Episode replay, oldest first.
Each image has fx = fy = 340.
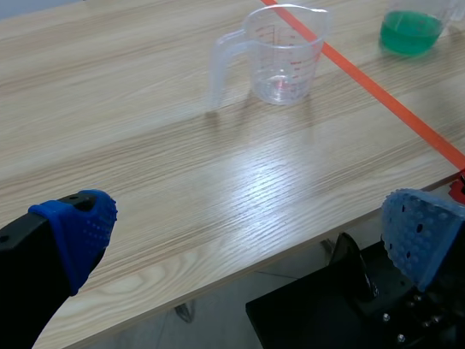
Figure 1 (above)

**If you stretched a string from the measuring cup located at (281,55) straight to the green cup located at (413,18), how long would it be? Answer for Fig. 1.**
0.22m

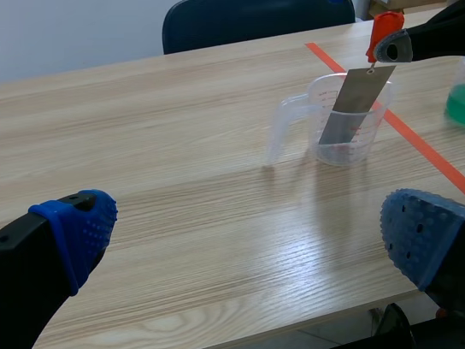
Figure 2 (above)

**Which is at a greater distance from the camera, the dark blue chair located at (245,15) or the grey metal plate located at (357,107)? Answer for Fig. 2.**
The dark blue chair

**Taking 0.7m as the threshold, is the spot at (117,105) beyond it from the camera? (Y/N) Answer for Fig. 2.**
N

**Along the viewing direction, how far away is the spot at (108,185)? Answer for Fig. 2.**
0.42m

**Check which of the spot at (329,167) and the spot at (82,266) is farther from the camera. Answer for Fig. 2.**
The spot at (329,167)

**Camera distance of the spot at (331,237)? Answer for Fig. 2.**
0.34m

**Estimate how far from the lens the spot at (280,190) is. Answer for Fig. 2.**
0.40m

